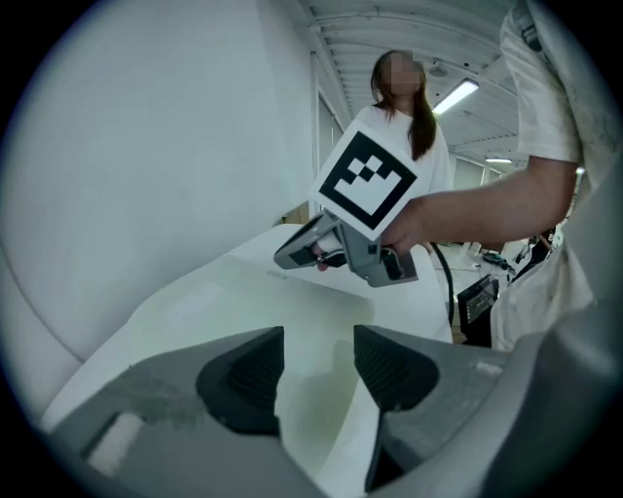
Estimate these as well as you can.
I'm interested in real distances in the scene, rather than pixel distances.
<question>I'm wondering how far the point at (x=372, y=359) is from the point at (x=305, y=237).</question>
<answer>Roughly 12.4 cm</answer>
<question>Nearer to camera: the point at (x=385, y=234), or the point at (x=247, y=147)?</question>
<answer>The point at (x=385, y=234)</answer>
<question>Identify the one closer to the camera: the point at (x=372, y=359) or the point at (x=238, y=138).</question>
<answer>The point at (x=372, y=359)</answer>
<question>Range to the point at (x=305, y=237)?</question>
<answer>Roughly 15.7 cm</answer>
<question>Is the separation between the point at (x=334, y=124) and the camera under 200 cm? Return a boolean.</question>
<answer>False</answer>
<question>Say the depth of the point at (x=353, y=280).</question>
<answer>Roughly 31.9 cm</answer>
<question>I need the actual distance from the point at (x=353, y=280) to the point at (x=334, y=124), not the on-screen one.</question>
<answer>Roughly 339.1 cm</answer>
